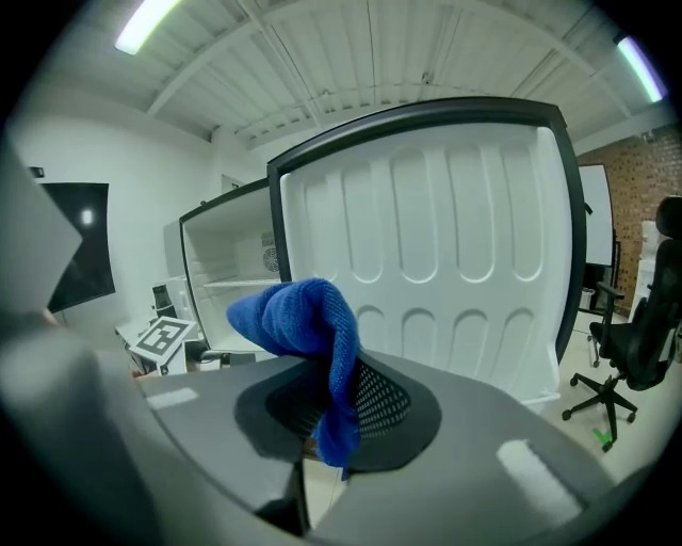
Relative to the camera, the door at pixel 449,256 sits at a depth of 0.149 metres.
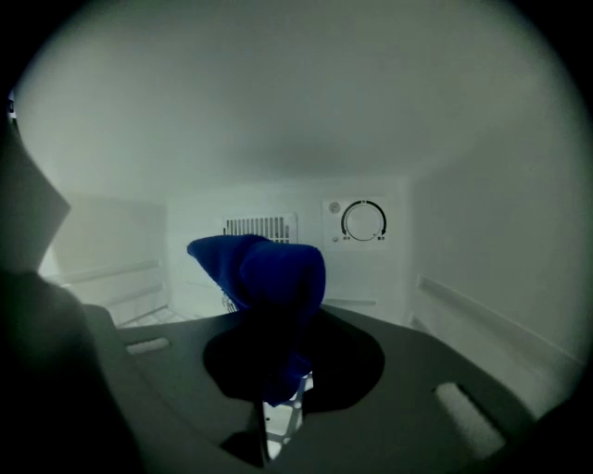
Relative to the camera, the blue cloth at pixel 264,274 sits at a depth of 0.084 metres.
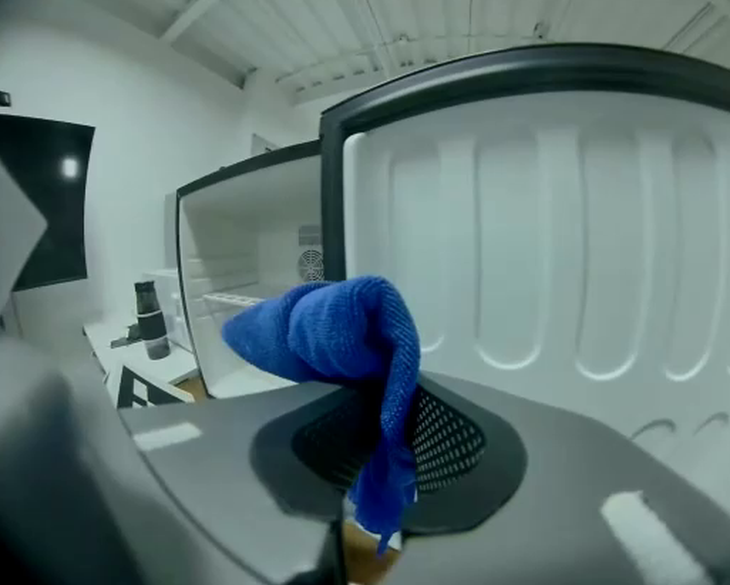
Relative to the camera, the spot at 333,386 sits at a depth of 0.088 metres.
